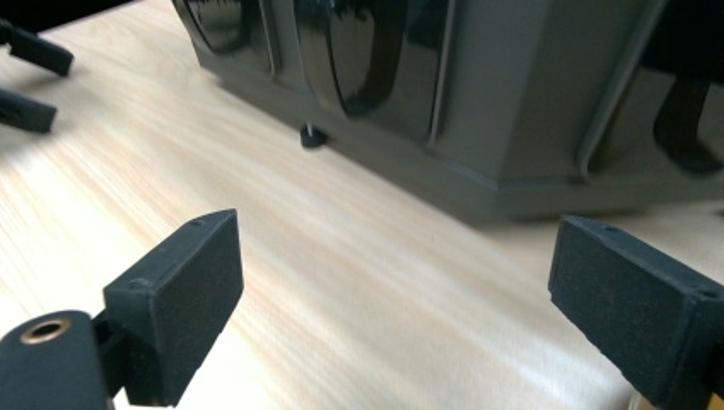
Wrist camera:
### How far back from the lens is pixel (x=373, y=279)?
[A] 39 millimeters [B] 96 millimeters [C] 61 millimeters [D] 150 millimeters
D

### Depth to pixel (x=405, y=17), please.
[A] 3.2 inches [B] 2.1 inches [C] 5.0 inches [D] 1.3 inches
C

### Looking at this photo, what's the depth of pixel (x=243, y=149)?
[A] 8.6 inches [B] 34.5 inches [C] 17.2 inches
A

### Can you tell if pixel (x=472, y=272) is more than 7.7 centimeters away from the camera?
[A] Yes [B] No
A

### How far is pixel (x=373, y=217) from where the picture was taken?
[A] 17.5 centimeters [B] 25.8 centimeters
A

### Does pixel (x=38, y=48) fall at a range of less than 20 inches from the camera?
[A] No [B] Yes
B

